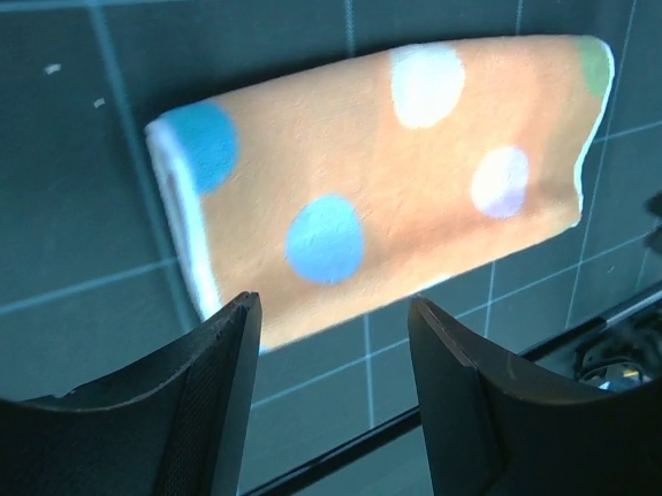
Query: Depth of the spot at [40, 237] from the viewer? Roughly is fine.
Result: approximately 7 inches
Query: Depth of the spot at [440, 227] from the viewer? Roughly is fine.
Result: approximately 10 inches
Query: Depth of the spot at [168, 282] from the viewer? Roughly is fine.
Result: approximately 9 inches
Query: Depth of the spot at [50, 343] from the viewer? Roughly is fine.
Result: approximately 8 inches
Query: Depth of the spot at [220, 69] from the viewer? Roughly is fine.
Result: approximately 8 inches
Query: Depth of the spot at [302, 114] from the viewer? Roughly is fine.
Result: approximately 8 inches
